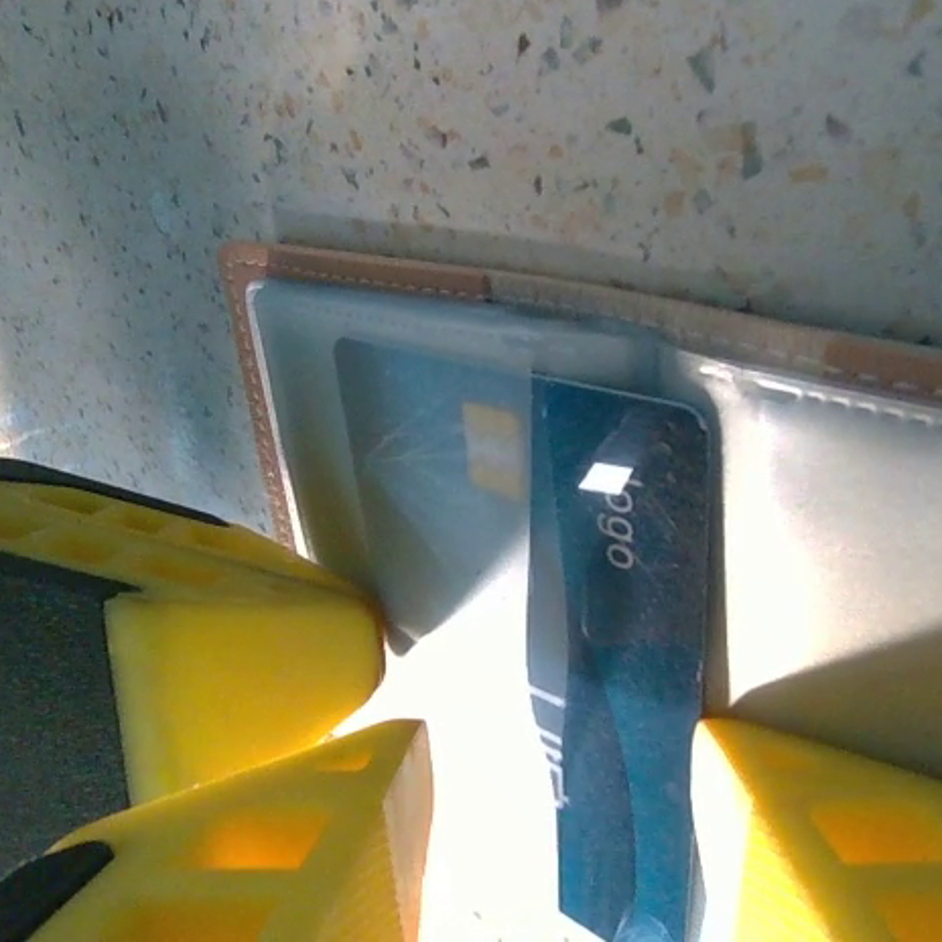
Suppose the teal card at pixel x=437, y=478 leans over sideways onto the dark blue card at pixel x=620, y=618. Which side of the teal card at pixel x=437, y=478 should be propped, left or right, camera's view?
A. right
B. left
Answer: A
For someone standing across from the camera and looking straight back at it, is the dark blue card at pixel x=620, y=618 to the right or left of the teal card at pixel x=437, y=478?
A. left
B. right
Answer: A
